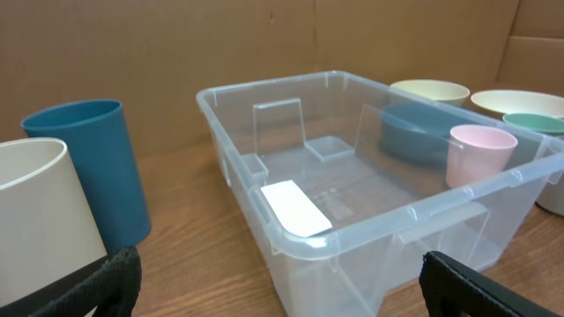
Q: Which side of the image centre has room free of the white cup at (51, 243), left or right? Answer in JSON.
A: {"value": "right"}
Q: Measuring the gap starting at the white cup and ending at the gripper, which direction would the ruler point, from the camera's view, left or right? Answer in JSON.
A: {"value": "right"}
